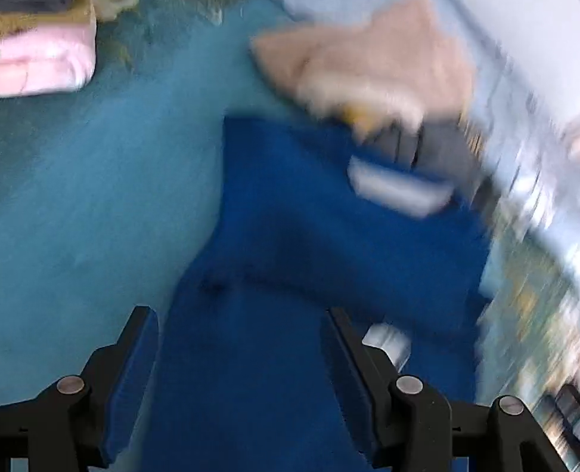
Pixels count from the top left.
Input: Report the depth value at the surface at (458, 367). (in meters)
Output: From where the picture was taken, the surface at (458, 367) is about 0.378 meters away.
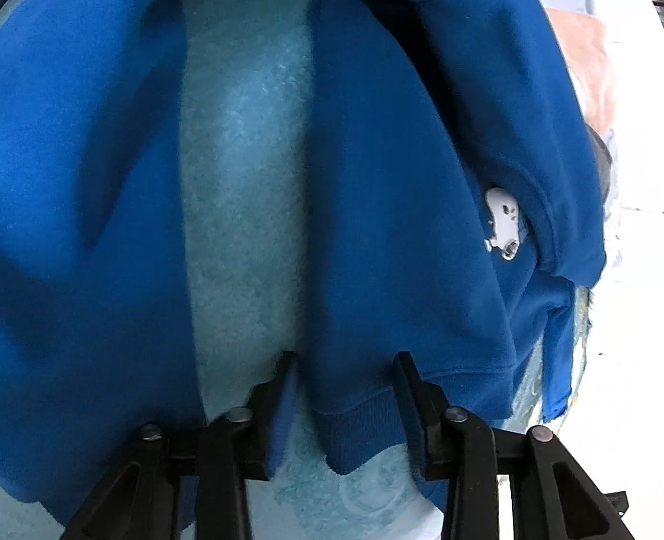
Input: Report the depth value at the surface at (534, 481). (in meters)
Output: From where the picture was taken, the surface at (534, 481) is about 0.047 meters away.
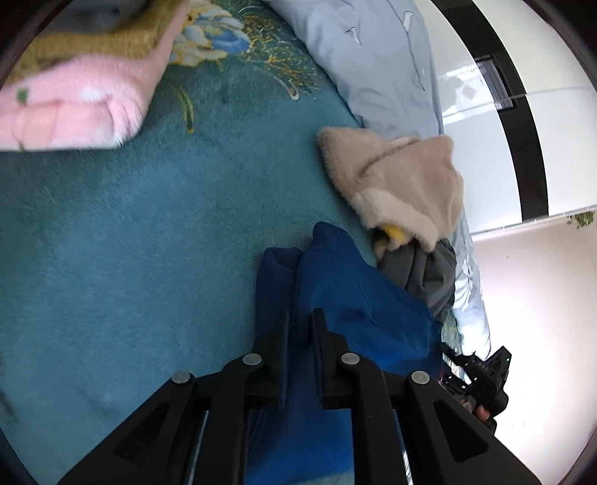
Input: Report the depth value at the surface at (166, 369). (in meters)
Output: From where the picture was taken, the surface at (166, 369) is about 0.115 meters away.
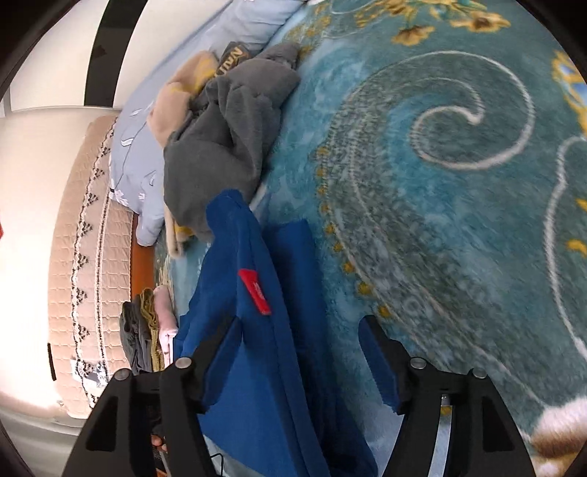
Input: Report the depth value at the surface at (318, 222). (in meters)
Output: From where the picture was taken, the surface at (318, 222) is about 0.149 meters away.
